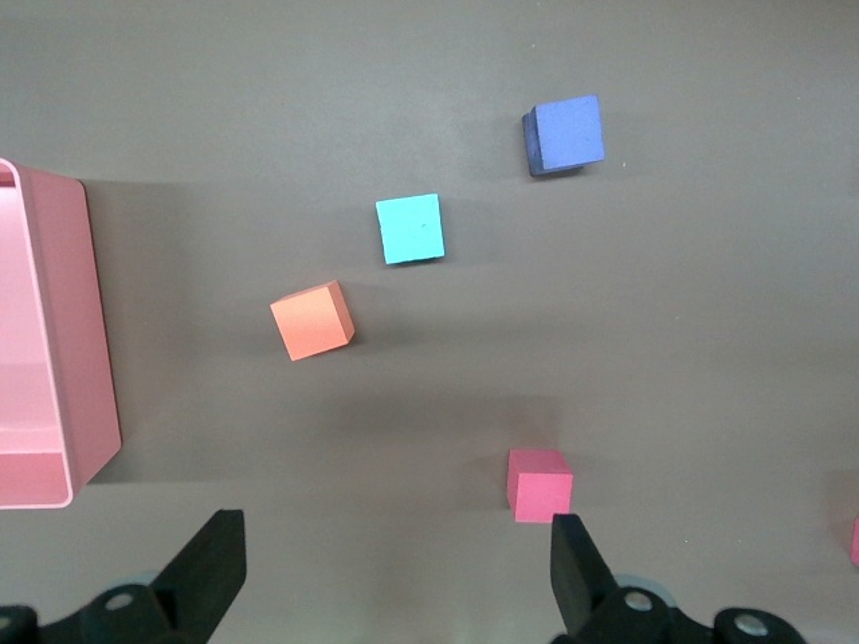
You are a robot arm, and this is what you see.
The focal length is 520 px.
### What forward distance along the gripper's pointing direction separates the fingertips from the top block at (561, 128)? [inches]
Close to 13.1 in.

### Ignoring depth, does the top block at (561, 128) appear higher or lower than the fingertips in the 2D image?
The top block at (561, 128) is higher in the 2D image.

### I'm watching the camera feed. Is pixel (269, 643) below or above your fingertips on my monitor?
In the 2D image, pixel (269, 643) is below the fingertips.

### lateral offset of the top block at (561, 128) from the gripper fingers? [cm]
My estimate is 12.7 cm to the right.

